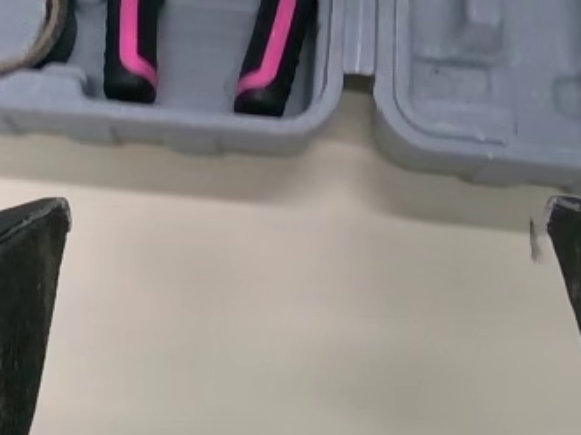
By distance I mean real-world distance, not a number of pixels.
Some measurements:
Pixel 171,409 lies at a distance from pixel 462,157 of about 3.4 in.
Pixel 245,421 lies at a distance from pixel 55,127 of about 3.2 in.
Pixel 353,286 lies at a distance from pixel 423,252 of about 0.8 in.
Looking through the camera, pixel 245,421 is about 6.3 in away.
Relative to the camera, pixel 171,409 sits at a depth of 6.2 in.
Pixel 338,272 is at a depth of 6.7 in.
